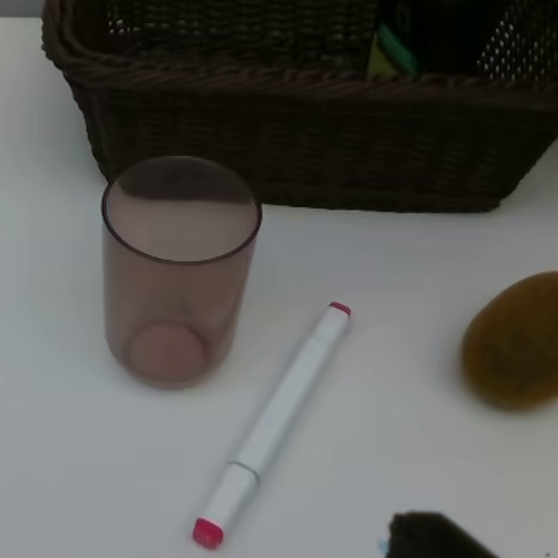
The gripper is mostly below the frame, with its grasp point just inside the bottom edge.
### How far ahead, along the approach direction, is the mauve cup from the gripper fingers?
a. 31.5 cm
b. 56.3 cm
a

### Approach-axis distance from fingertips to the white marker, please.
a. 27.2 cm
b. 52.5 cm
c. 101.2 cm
a

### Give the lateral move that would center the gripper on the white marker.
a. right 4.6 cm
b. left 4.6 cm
a

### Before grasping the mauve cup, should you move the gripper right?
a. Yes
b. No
a

